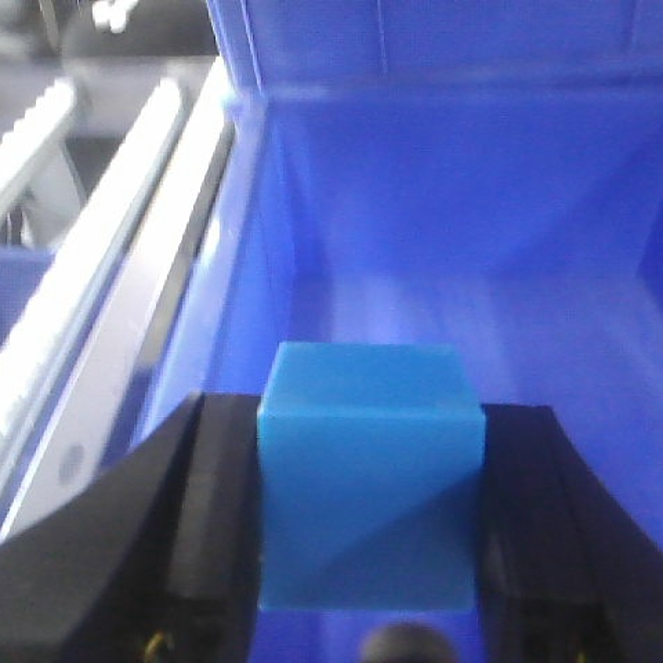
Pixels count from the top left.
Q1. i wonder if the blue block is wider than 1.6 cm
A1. yes

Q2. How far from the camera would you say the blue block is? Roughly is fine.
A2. The camera is 10 cm from the blue block.

